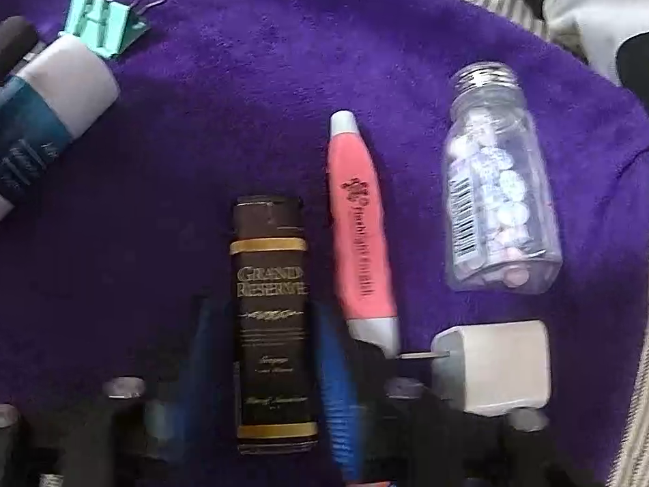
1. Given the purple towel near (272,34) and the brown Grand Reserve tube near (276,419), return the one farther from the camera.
purple towel
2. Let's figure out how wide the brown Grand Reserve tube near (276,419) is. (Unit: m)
0.020
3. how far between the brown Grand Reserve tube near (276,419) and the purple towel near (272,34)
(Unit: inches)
6.1
